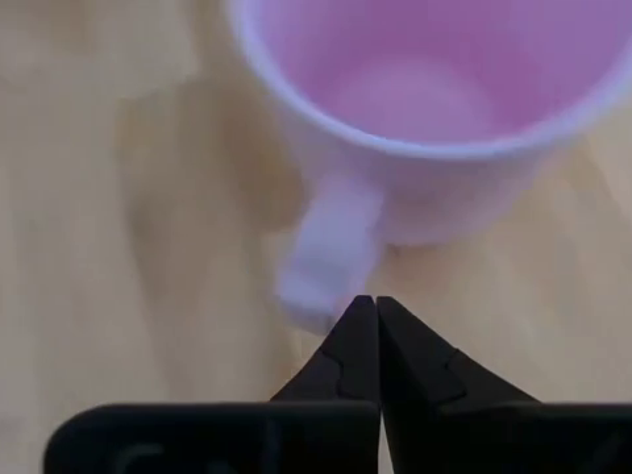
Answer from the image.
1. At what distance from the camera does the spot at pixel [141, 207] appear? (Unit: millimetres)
approximately 178 millimetres
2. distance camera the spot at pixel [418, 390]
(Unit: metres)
approximately 0.067 metres
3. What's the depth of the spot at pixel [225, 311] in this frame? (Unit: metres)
approximately 0.164 metres
